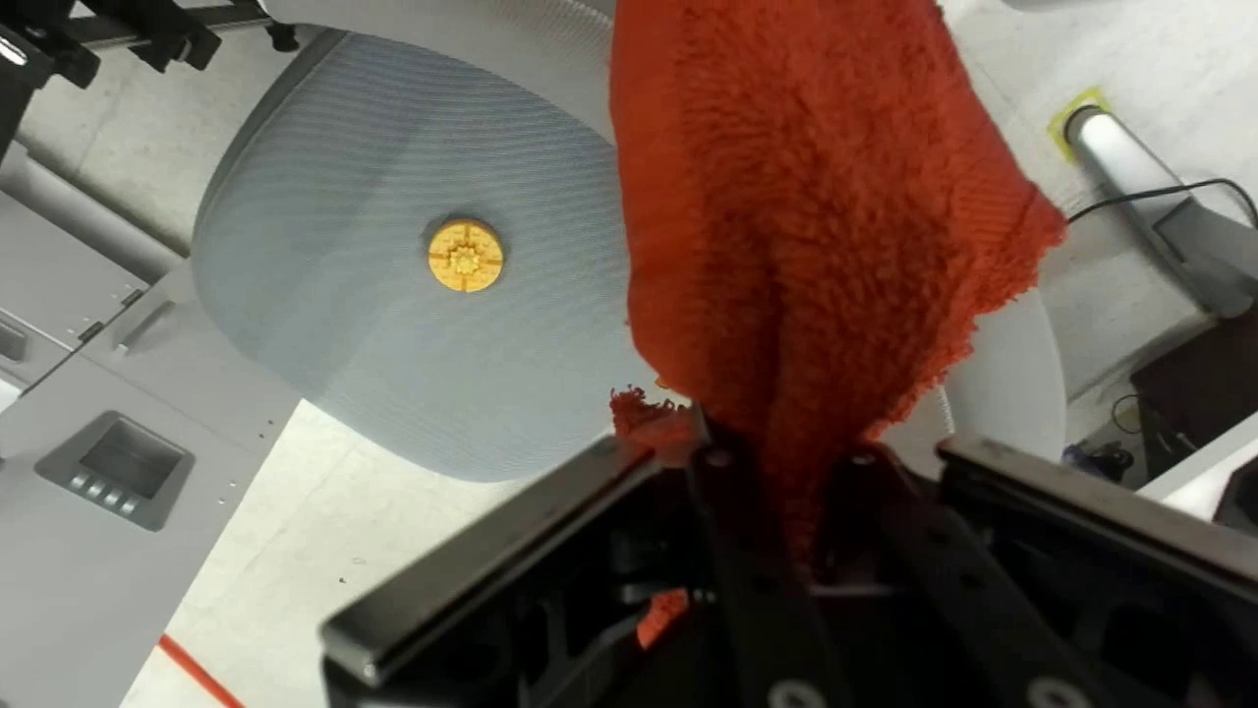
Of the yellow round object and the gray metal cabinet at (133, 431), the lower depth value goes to the yellow round object.
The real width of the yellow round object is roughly 7.0cm.
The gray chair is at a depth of 65.0cm.
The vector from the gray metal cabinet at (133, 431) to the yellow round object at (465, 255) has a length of 48.0cm.
